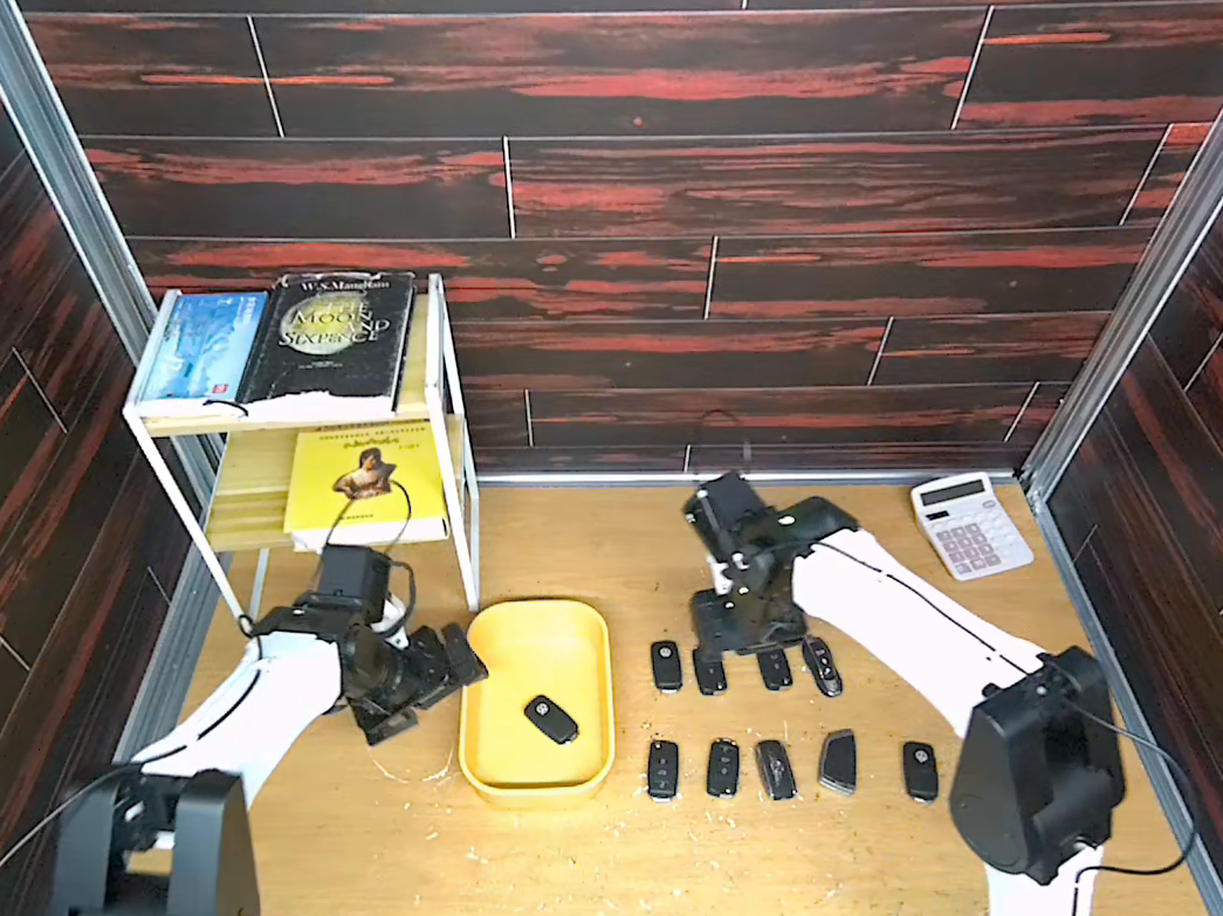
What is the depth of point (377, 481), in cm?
96.2
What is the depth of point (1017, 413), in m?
1.18
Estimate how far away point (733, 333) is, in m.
1.07
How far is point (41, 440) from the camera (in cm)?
87.9
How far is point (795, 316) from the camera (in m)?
1.04
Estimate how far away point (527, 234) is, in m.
0.95
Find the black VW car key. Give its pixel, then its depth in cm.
(549, 716), 98.4 cm
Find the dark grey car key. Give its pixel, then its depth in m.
(837, 750), 0.960 m
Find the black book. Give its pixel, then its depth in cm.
(318, 333), 88.0 cm
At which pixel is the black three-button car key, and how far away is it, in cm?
(726, 757), 95.1 cm
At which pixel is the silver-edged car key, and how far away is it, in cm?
(777, 778), 93.1 cm
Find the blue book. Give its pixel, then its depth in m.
(207, 351), 0.870 m
